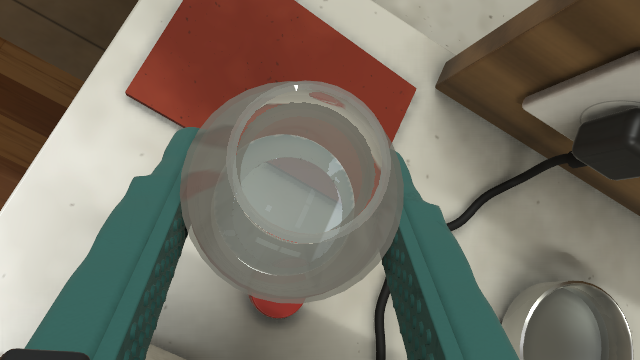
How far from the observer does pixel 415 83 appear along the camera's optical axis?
0.33 meters

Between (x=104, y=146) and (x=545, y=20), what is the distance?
0.24 metres

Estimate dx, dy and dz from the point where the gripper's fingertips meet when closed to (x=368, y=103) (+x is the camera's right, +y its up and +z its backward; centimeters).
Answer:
(4.2, 4.3, -14.2)

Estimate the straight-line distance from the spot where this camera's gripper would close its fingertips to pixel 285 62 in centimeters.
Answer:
14.6

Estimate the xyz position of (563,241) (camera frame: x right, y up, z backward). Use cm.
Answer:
(17.7, -4.5, -34.8)

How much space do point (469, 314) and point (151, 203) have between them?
2.97 inches

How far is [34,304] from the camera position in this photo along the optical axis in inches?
9.78

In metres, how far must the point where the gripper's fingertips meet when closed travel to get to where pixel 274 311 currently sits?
0.13

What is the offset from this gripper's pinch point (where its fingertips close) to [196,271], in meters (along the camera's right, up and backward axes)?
(-0.060, -0.059, -0.105)

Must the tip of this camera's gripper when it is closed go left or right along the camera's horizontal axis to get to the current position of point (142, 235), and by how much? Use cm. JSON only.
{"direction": "left", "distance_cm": 2.7}

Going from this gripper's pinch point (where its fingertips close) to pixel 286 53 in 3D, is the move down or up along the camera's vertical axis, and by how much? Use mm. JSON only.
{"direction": "up", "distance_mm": 72}

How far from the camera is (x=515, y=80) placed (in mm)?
283

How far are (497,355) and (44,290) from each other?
0.24 meters

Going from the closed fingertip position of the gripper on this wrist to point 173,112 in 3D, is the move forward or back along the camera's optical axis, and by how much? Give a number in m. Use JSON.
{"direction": "forward", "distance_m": 0.107}

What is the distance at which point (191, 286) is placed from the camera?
27.1cm

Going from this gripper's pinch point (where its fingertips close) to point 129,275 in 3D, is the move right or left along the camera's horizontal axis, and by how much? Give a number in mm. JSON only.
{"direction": "left", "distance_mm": 26}

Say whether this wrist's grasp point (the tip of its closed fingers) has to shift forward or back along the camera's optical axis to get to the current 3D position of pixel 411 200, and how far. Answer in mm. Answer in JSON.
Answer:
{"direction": "back", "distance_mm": 34}

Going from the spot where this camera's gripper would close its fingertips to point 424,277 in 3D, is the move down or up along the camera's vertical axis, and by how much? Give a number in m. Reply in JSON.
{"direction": "down", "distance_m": 0.028}

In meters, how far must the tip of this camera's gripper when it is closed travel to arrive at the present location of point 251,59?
0.14

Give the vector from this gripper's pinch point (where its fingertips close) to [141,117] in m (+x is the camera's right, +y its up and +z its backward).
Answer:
(-0.092, 0.029, -0.107)
